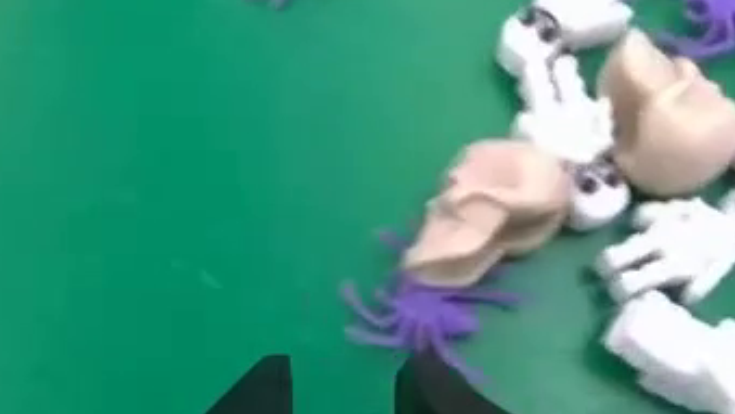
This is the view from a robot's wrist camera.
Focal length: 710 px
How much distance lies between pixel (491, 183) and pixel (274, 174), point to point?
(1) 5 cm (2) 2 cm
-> 1
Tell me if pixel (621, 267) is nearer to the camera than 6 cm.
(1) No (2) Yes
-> 1
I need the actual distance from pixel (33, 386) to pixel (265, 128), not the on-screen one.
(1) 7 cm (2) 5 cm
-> 1
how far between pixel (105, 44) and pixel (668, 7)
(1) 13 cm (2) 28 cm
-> 1
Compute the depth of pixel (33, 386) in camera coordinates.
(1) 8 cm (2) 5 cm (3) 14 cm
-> 3
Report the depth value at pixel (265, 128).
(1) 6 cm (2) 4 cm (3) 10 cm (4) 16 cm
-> 4
